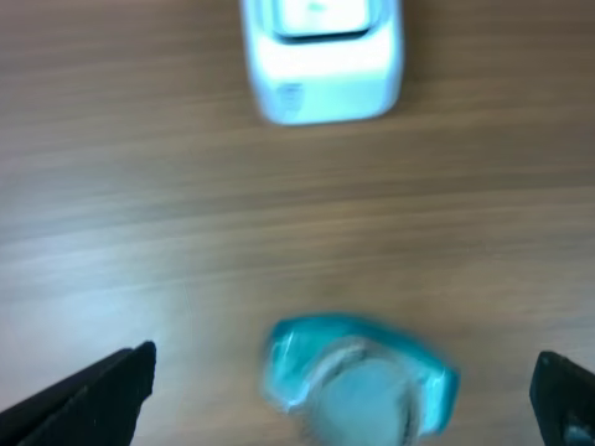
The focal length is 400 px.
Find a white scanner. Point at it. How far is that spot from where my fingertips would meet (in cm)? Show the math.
Where the fingertips would meet: at (337, 369), depth: about 9.5 cm
White scanner: at (324, 43), depth: about 25.2 cm
Ahead = object depth - fingertip depth = 25.2 - 9.5 = 15.7 cm
Right of the fingertips: about -0.9 cm
Down from the fingertips: about -14.7 cm
Distance = sqrt(ahead^2 + right^2 + down^2) = sqrt(15.7^2 + (-0.9)^2 + (-14.7)^2) = 21.5 cm
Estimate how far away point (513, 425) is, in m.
0.259
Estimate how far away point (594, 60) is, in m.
0.323
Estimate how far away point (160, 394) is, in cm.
26.2
